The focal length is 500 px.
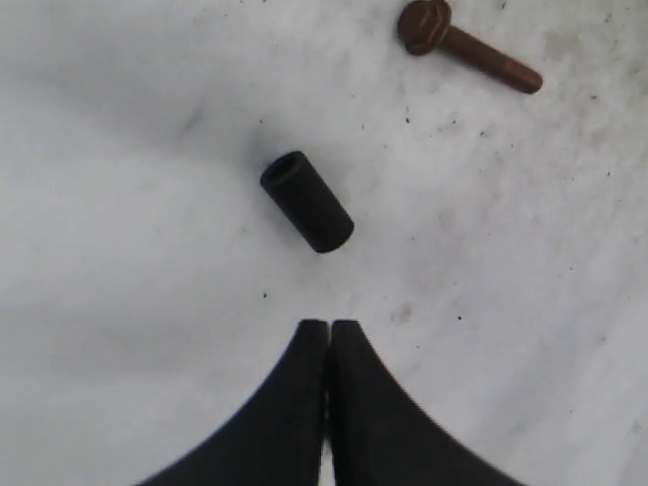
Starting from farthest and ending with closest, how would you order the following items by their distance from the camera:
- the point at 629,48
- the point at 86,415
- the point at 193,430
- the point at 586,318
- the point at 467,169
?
the point at 586,318 → the point at 629,48 → the point at 467,169 → the point at 193,430 → the point at 86,415

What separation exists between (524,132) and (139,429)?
0.20 metres

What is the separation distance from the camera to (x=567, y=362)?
0.29m

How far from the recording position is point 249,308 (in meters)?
0.18

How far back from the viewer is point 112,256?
0.509ft

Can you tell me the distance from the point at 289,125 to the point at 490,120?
92mm

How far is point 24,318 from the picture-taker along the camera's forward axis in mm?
148

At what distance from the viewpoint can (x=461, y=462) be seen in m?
0.06

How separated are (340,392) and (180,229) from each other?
0.09 metres

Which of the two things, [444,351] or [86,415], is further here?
[444,351]

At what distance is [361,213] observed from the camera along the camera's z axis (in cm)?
19.4

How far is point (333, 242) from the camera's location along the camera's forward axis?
0.571ft

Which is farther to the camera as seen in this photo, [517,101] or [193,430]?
[517,101]

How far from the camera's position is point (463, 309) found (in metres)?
0.23

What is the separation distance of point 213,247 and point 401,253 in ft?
0.26

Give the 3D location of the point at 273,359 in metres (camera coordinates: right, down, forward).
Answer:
(-0.020, 0.054, 0.193)

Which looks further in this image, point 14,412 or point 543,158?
point 543,158

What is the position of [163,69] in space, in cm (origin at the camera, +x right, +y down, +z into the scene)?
(-4.7, -4.5, 14.8)

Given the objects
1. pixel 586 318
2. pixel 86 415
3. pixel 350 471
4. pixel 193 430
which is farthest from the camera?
pixel 586 318

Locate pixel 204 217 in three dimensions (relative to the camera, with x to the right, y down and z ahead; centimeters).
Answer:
(-4.0, -0.1, 16.5)

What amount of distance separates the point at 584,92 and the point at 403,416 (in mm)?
210

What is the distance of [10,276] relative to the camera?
0.471 ft

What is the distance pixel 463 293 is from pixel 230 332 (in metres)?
0.11
